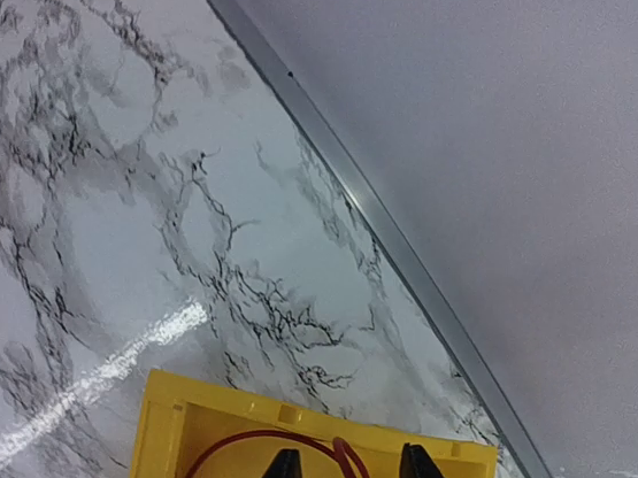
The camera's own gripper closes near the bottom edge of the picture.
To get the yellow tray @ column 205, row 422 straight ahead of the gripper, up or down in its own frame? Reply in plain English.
To aim directly at the yellow tray @ column 205, row 422, the end effector must shift, in its own frame, down.
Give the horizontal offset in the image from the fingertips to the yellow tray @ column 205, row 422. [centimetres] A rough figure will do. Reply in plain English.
The left-right offset of the yellow tray @ column 205, row 422 with respect to the end effector is 8 cm to the left.
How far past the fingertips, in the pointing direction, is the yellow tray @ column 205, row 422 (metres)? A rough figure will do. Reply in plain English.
The approach-axis offset between the TCP and the yellow tray @ column 205, row 422 is 0.08 m.
